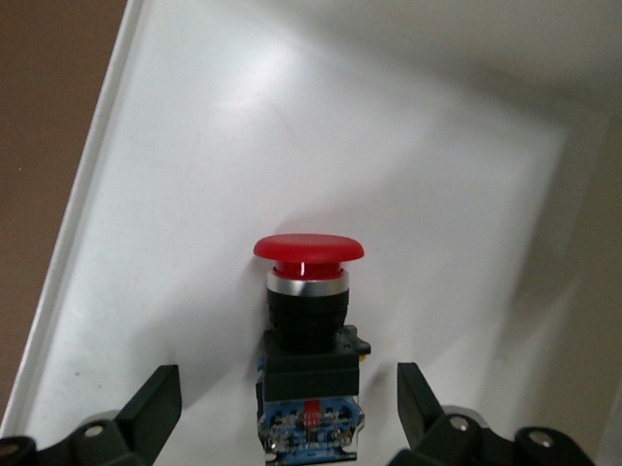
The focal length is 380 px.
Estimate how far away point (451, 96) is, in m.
0.16
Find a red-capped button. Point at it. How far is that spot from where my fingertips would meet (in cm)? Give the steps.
Where the fingertips would meet: at (288, 371), depth ~ 16.4 cm
Red-capped button: at (305, 256), depth ~ 12.1 cm
Forward = object depth - fingertip depth = 12.1 - 16.4 = -4.3 cm
Right of the fingertips ~ 0.8 cm
Down from the fingertips ~ -5.3 cm
Straight-line distance = sqrt(forward**2 + right**2 + down**2) = sqrt((-4.3)**2 + 0.8**2 + (-5.3)**2) = 6.9 cm
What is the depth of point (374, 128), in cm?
15.7
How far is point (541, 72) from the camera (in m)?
0.16
